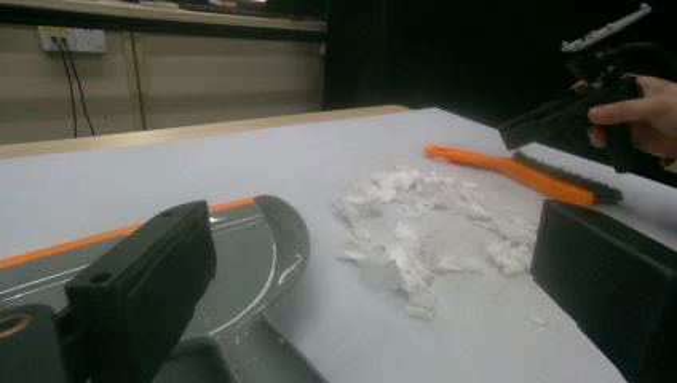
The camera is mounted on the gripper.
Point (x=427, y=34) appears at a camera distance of 1.26 meters.
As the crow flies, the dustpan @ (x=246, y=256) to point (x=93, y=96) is 1.33 meters.
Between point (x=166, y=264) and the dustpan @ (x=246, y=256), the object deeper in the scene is the dustpan @ (x=246, y=256).
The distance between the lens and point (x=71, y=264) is 0.22 meters.
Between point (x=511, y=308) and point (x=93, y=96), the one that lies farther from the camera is point (x=93, y=96).
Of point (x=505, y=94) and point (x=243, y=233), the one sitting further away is point (x=505, y=94).
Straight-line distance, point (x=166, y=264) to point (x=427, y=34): 1.38 meters.
